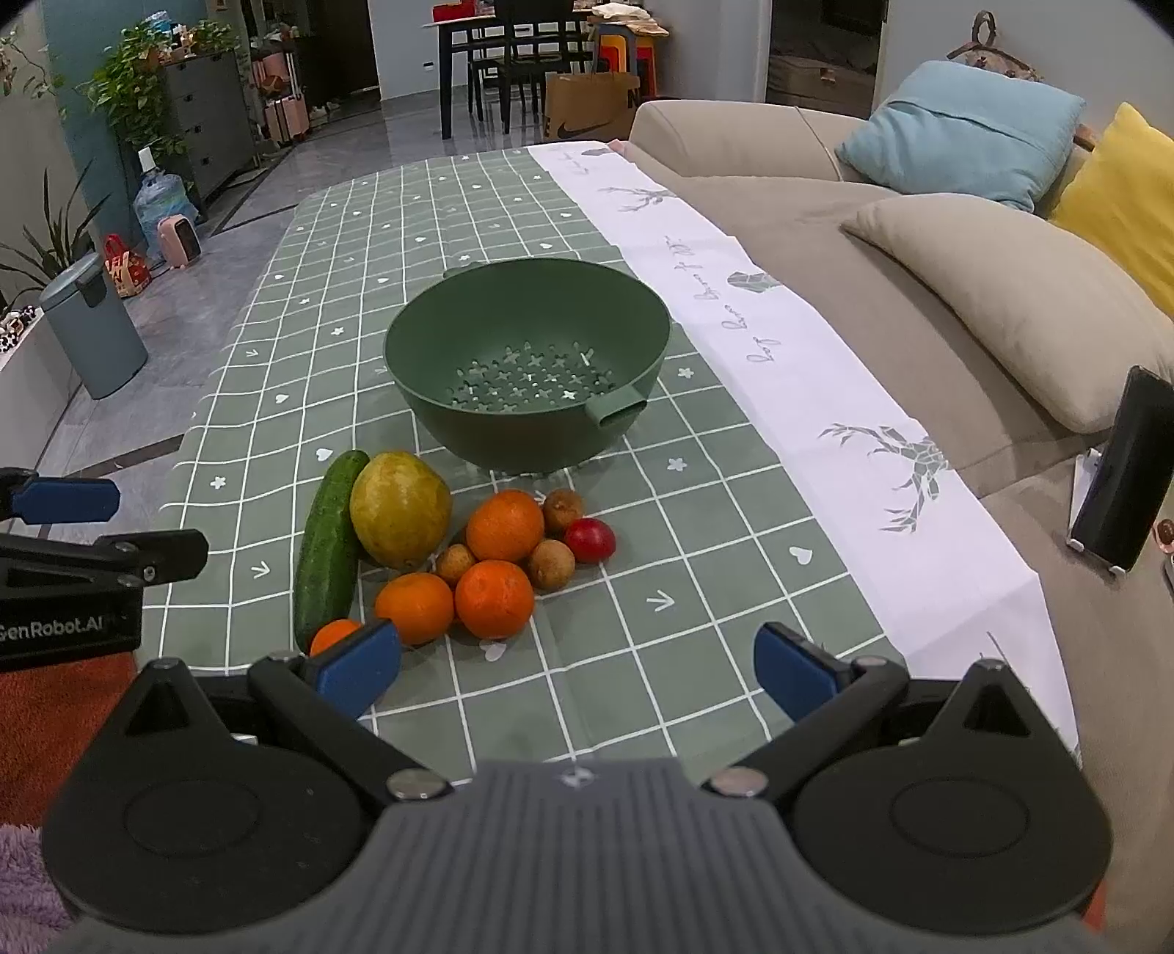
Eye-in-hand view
Pick the cucumber as your reference: is the small brown round fruit near (552, 561) to the left or to the right in the frame?
(A) left
(B) right

B

Does the small brown round fruit near (552, 561) measure more than 10 millimetres in width?
(A) Yes
(B) No

A

Toward which side of the frame must the green plastic bowl near (527, 365) be moved to get to the cucumber? Select left or right.
(A) left
(B) right

A

The green plastic bowl near (527, 365) is the goal; which way does the cucumber move relative to the camera: farther or closer?
(A) closer
(B) farther

B

Relative to the photo, should the small brown round fruit near (552, 561) be pushed down or up so it arrives at the green plastic bowl near (527, 365)?
(A) down
(B) up

B

depth relative to the camera, the green plastic bowl near (527, 365) vs the small brown round fruit near (552, 561): farther or closer?
(A) closer
(B) farther

B

In this photo, would you say the cucumber is down or up from the green plastic bowl near (527, 365)?
(A) up
(B) down

B

